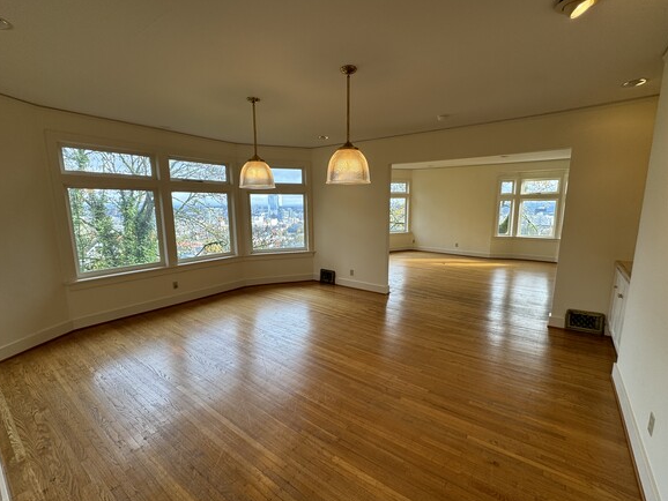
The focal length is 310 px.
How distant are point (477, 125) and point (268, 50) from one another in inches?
123

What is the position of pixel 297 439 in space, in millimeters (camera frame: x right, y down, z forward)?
(-250, 1315, 2096)

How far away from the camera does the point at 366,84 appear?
2.86 m

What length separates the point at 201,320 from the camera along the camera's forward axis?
14.4 ft

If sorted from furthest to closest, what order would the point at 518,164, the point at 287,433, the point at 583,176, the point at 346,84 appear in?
the point at 518,164
the point at 583,176
the point at 346,84
the point at 287,433

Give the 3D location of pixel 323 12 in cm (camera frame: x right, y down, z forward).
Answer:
(-6, -139, 183)

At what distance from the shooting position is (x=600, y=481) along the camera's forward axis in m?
1.69

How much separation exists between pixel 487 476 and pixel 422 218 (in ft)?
30.6

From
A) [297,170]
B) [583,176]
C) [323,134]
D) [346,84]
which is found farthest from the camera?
[297,170]

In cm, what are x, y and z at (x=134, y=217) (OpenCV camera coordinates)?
(-292, -48, 460)

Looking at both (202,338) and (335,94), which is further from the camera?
(202,338)

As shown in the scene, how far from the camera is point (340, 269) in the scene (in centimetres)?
617

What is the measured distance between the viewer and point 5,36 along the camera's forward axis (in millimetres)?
2124

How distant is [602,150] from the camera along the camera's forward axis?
3429 mm

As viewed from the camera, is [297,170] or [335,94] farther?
[297,170]

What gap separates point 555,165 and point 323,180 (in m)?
6.49

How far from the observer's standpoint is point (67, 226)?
12.9 feet

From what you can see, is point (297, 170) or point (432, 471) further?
point (297, 170)

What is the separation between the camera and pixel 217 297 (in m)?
5.53

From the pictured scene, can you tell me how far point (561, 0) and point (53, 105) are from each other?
484cm

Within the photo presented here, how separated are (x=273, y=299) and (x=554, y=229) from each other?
26.0ft

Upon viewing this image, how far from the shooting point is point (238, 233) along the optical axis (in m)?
5.93

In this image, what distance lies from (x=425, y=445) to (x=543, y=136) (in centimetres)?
380
